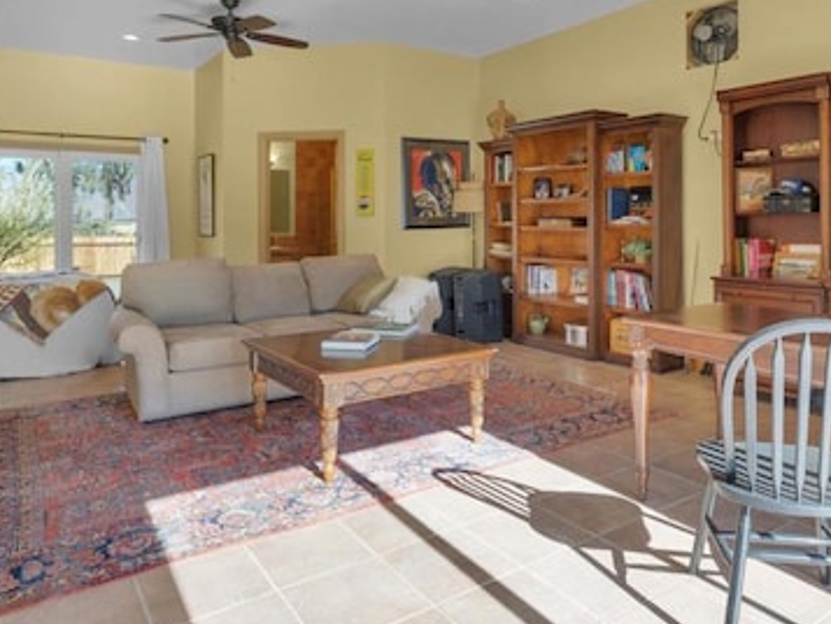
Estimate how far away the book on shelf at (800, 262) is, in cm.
413.3
